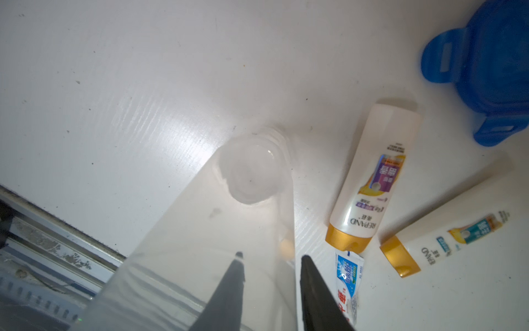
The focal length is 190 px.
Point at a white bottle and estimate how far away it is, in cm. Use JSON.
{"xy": [392, 124], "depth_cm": 14.0}
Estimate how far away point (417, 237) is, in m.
0.166
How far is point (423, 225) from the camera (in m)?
0.168
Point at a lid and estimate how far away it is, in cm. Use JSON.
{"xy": [394, 250], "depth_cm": 17.1}
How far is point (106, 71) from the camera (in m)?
0.148
